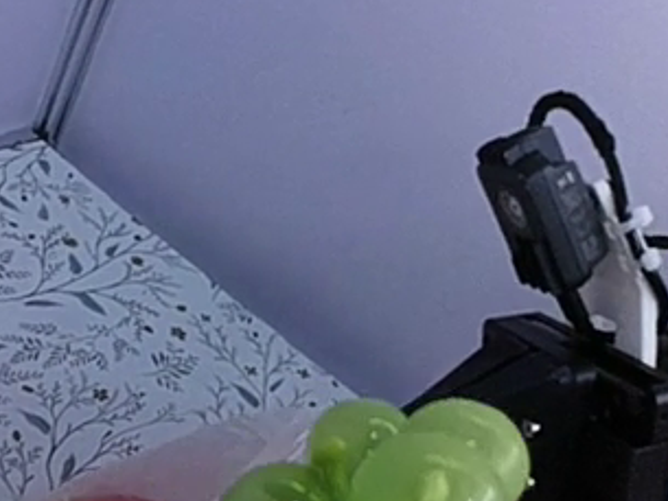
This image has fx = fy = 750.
[request] Q: distance between point 515,451 and point 239,232? Use mm. Roughly is fine. Format: JSON
[reply] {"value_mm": 768}
[request] Tell me how far into the scene point 428,230 sits, measured from the camera. Use mm. Roughly is fine. Format: JSON
[reply] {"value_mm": 753}
[request] For this image, determine the depth of point 29,458. Use mm. Roughly is fine. Format: JSON
[reply] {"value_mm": 513}
[request] Distance of point 178,357 from camera < 1000 millimeters? Format: JSON
[reply] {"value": true}
